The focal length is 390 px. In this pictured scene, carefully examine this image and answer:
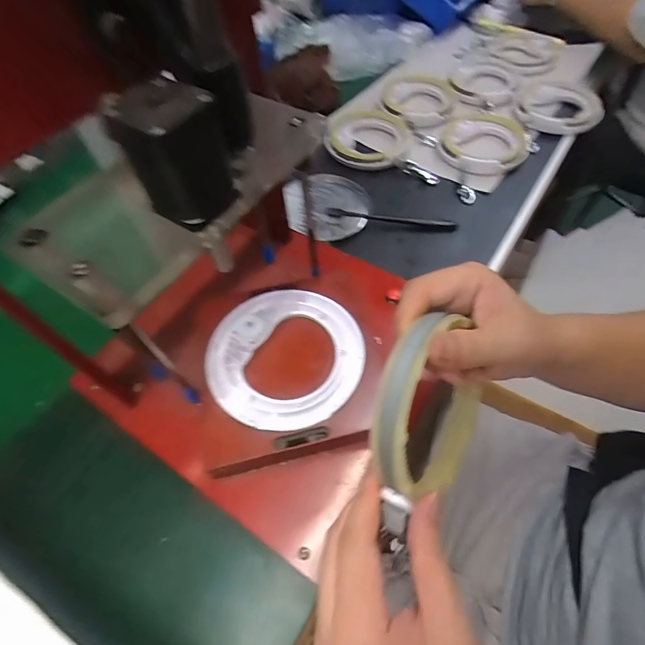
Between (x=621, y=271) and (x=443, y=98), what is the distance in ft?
1.83

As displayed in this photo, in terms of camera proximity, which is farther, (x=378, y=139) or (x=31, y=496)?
(x=378, y=139)

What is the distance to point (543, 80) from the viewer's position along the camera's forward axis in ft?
2.26

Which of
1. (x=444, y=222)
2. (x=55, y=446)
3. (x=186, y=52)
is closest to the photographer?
(x=186, y=52)

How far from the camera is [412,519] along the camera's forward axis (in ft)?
0.76

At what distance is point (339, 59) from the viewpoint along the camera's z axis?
2.530 ft

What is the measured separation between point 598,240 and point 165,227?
3.246ft

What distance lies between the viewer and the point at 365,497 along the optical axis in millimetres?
229

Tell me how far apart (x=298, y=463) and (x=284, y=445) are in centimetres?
2.9

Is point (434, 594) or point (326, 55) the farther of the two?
point (326, 55)

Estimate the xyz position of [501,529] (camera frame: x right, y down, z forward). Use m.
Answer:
(0.206, 0.238, 0.452)

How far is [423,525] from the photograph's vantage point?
0.23 meters

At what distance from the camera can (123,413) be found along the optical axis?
0.36 meters

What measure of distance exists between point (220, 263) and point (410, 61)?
28.75 inches

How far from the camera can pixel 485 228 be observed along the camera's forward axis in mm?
528

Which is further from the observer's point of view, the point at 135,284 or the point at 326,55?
the point at 326,55

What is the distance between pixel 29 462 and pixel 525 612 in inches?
19.81

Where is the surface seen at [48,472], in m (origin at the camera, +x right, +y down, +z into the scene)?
(-0.261, 0.143, 0.381)

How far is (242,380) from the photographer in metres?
0.34

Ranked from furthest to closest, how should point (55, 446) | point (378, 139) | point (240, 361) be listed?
point (378, 139) > point (55, 446) > point (240, 361)

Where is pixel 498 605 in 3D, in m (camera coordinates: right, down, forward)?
(0.182, 0.293, 0.410)

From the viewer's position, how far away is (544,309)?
972 mm

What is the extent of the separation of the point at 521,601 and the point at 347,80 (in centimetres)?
86.4
